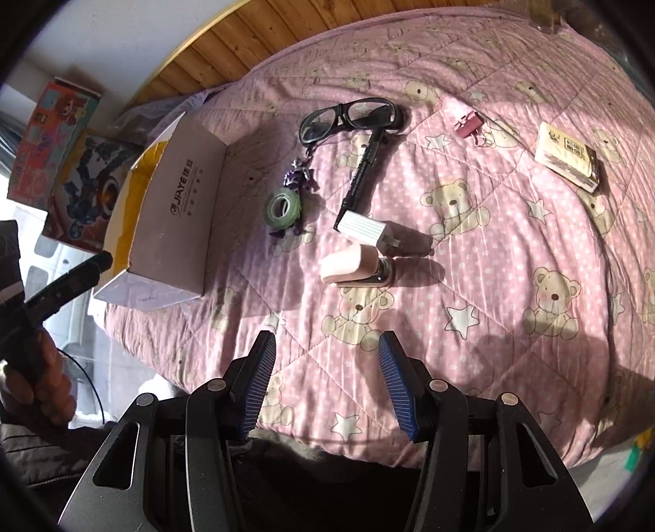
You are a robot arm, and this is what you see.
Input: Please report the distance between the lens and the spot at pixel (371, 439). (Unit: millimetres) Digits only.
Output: 176
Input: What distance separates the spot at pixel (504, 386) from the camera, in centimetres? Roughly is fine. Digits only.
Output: 14
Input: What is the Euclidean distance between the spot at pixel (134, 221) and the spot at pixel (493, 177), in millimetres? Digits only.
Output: 620
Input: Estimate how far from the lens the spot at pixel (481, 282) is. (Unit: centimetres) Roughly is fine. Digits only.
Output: 18
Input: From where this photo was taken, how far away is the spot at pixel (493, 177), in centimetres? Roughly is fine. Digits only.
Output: 19
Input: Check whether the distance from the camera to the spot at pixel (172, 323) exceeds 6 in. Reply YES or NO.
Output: YES
